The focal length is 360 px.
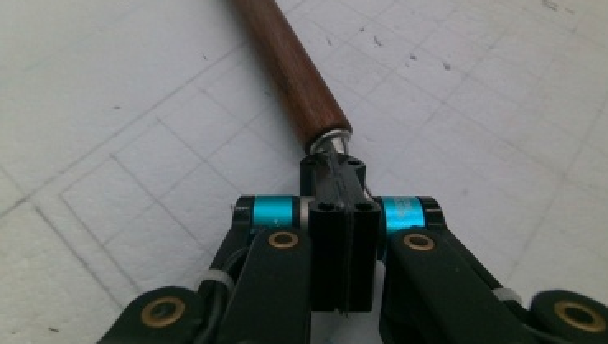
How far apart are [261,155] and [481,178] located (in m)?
0.076

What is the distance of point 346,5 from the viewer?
0.537 feet

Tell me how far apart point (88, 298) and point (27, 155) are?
0.056m

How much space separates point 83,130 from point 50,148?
0.012 meters

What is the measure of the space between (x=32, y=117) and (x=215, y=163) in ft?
0.227

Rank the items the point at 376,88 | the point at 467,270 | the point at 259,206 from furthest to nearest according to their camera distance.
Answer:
1. the point at 376,88
2. the point at 259,206
3. the point at 467,270

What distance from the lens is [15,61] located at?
0.446ft

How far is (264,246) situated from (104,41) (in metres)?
0.127

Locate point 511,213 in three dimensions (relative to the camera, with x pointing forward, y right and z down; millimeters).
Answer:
(117, 67, 13)

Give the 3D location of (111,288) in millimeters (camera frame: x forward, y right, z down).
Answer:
(98, -54, 33)

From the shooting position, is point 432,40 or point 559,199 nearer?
point 559,199

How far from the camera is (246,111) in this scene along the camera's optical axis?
131mm

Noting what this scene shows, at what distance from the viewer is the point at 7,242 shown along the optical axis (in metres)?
0.102

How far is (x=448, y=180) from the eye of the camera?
122 mm

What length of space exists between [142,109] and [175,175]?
3.2 centimetres

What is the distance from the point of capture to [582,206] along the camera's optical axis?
0.120m

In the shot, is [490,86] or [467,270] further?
[490,86]

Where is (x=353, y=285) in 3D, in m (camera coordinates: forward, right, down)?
(0.078, 0.011, 0.024)

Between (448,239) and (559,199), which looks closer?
(448,239)

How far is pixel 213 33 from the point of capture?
0.150 meters

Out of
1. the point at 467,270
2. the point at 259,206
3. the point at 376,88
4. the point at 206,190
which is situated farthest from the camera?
the point at 376,88

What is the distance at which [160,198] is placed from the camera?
0.112 m

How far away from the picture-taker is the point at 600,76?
15.0 cm
